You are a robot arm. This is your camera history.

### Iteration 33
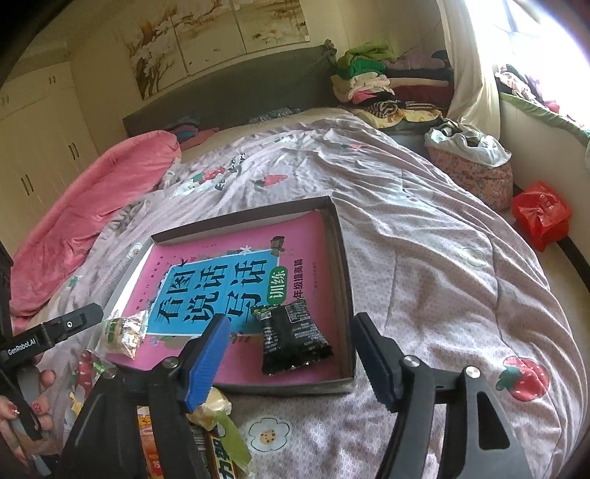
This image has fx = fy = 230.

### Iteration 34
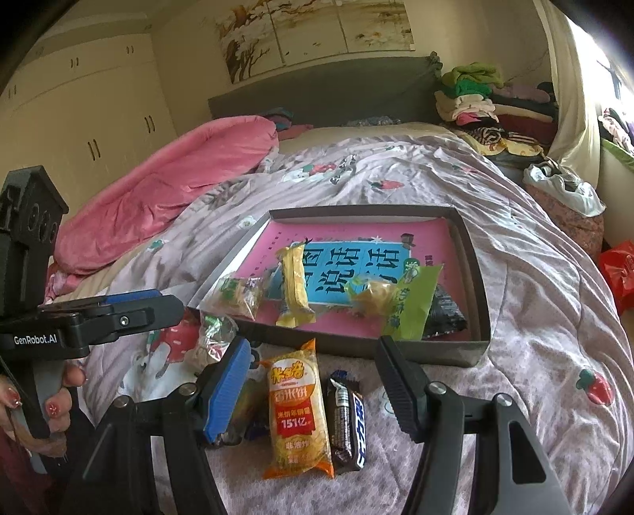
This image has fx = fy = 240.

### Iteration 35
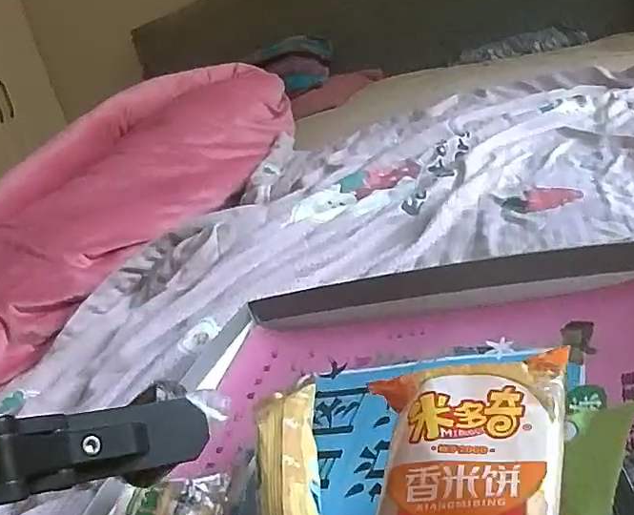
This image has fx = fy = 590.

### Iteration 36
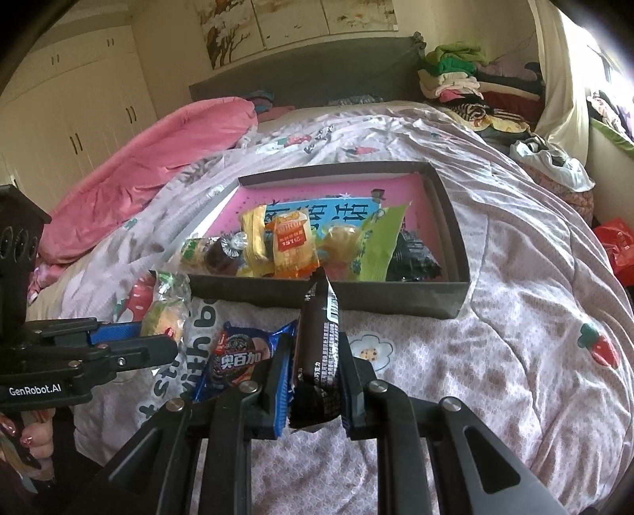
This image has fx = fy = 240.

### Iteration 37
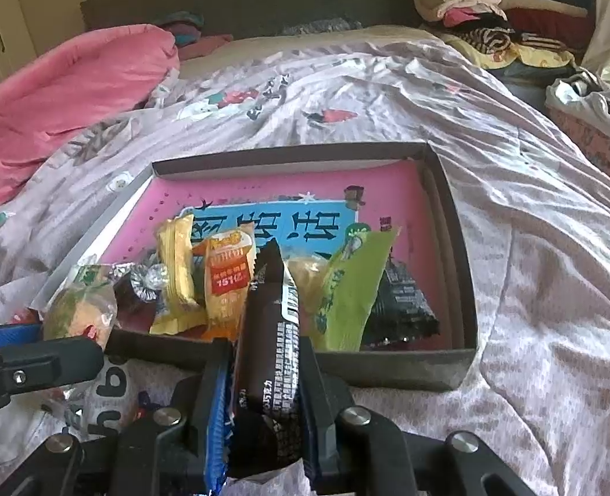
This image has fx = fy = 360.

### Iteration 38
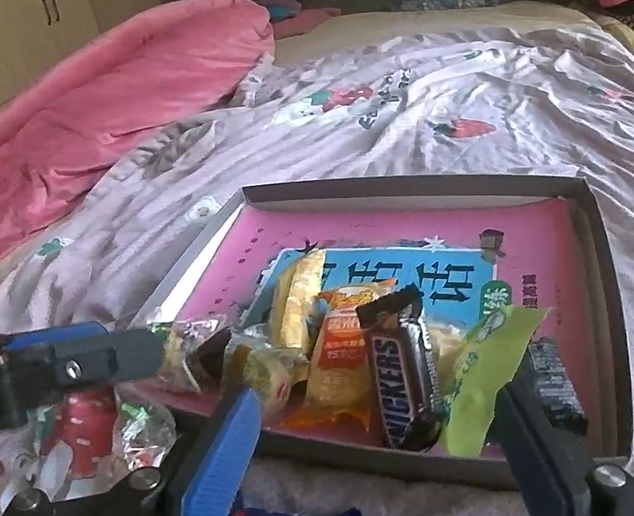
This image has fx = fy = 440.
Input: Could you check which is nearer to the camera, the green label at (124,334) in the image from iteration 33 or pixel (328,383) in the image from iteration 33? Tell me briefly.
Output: Pixel (328,383) in the image from iteration 33, I think.
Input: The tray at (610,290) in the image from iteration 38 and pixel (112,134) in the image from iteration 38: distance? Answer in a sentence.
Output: I get 30.1in.
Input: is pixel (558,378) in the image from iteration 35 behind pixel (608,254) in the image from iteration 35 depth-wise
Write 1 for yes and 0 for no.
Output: 0
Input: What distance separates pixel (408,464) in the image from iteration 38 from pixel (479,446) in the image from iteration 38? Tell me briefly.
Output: Looks like 1.2in.
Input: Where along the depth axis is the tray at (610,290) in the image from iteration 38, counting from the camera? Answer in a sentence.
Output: The tray at (610,290) in the image from iteration 38 sits about 8.1in away.
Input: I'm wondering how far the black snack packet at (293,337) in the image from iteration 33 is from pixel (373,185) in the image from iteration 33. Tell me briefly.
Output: 10.9in or so.
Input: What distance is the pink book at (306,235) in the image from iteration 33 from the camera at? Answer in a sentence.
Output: I'd say 10.6in.
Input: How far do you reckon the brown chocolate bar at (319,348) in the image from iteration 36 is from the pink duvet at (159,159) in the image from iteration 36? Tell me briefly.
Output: About 32.4in, straight-line.
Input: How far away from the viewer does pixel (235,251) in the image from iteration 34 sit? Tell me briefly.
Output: 13.0in or so.
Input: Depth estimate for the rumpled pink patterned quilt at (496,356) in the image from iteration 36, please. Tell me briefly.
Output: Looks like 4.7in.
